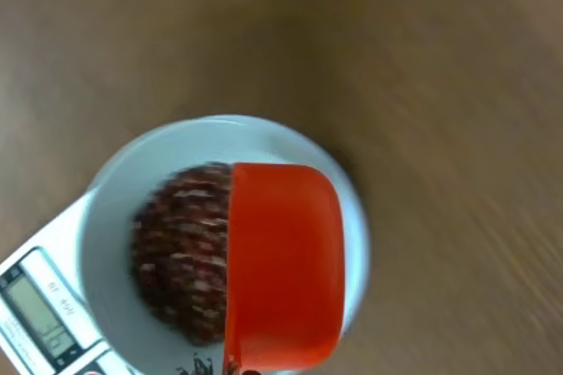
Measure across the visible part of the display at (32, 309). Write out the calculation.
Physical size ~ 5.0 cm
Opposite edges: (13, 283), (63, 351)
Size in pixels = sqrt((63 - 13)**2 + (351 - 283)**2) = 84 px
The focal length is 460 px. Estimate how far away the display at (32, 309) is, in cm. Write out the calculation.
Distance from the camera = focal length * physical size / size in pixels = 460 * 5.0 / 84 = 27.4 cm
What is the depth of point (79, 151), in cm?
29.3
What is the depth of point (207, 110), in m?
0.287
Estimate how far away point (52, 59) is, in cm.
29.5
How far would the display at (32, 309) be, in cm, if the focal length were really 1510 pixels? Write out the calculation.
Distance from the camera = focal length * physical size / size in pixels = 1510 * 5.0 / 84 = 89.9 cm
